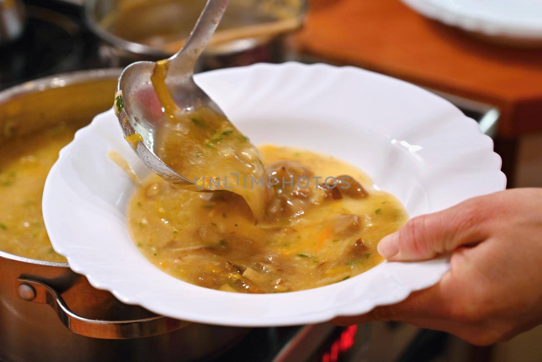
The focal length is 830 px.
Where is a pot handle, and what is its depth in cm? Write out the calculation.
Location: (95, 325)
Endpoints: (18, 294), (189, 323)
Apparent size = √((189 - 18)² + (323 - 294)²) = 173 px
Real size ≈ 8.8 cm
Depth = focal length · real size / apparent size = 830 · 8.8 / 173 = 42.2 cm
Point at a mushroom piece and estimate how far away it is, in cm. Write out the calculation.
Location: (351, 187)
Endpoints: (336, 177), (366, 196)
Apparent size = √((366 - 336)² + (196 - 177)²) = 36 px
Real size ≈ 2.1 cm
Depth = focal length · real size / apparent size = 830 · 2.1 / 36 = 48.4 cm
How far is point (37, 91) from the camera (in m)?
0.57
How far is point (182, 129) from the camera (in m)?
0.50
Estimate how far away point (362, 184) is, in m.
0.51
